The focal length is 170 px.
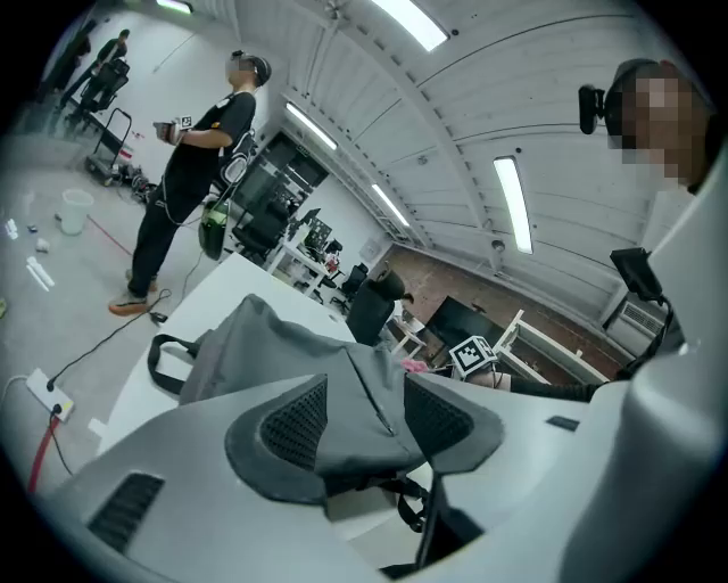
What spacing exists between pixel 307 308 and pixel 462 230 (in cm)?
342.0

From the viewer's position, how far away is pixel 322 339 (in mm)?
350

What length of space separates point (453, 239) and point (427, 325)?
2088 millimetres

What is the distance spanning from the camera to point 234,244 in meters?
2.51

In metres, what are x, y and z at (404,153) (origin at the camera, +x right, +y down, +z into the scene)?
(0.617, -2.214, 2.305)

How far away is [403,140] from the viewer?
2056 mm

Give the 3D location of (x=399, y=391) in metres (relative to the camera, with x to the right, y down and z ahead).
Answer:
(0.071, 0.212, 0.330)

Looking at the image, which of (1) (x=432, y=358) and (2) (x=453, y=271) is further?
(2) (x=453, y=271)

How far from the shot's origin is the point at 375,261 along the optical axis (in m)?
5.23

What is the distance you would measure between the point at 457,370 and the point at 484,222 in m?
2.76

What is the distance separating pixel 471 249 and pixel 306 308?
12.460 feet

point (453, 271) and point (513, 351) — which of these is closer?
point (513, 351)

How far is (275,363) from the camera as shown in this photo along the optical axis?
22.3 centimetres

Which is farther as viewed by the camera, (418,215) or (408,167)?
(418,215)

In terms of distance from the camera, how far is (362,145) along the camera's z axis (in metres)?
2.76

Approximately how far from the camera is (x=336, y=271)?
3.52 metres

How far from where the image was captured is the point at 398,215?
3.68m

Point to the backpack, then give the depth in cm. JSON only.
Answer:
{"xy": [284, 341], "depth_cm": 28.4}
